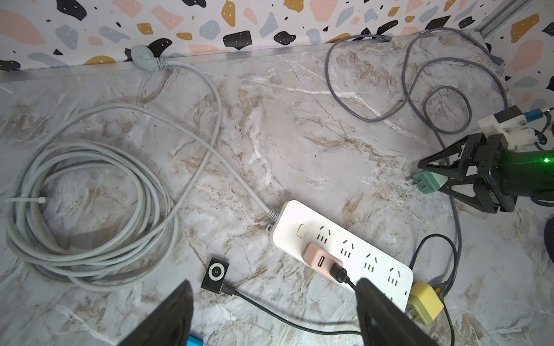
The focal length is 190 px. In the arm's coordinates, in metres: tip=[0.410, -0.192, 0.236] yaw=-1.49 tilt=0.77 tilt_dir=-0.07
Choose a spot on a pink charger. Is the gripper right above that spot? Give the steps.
Pink charger: at (322, 261)
Going straight down, the gripper lands at: (253, 256)
Offset right in the picture ≈ 0.084 m
Offset up in the picture ≈ -0.002 m
Picture right, in the arm's axes = (cos(yaw), sin(yaw)) = (cos(-1.49), sin(-1.49)) = (0.081, -0.997)
Picture up, in the arm's axes = (-sin(yaw), cos(yaw)) = (0.997, 0.081)
Move = offset right × picture right + offset up × picture up = 0.084 × (0.081, -0.997) + (-0.002) × (0.997, 0.081) = (0.005, -0.084) m
Target = tip + move = (0.410, -0.192) + (0.005, -0.084) = (0.415, -0.276) m
Length of the move = √(0.005² + (-0.084)²) = 0.084 m
Lined up (within 0.02 m)? 0.084 ≥ 0.02, so no
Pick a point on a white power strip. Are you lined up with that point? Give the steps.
White power strip: at (374, 257)
Going straight down, the gripper lands at: (253, 256)
Offset right in the picture ≈ 0.188 m
Offset up in the picture ≈ -0.002 m
Picture right, in the arm's axes = (cos(yaw), sin(yaw)) = (cos(-1.49), sin(-1.49)) = (0.081, -0.997)
Picture up, in the arm's axes = (-sin(yaw), cos(yaw)) = (0.997, 0.081)
Move = offset right × picture right + offset up × picture up = 0.188 × (0.081, -0.997) + (-0.002) × (0.997, 0.081) = (0.013, -0.188) m
Target = tip + move = (0.410, -0.192) + (0.013, -0.188) = (0.423, -0.380) m
Length of the move = √(0.013² + (-0.188)²) = 0.188 m
Lined up (within 0.02 m)? 0.188 ≥ 0.02, so no
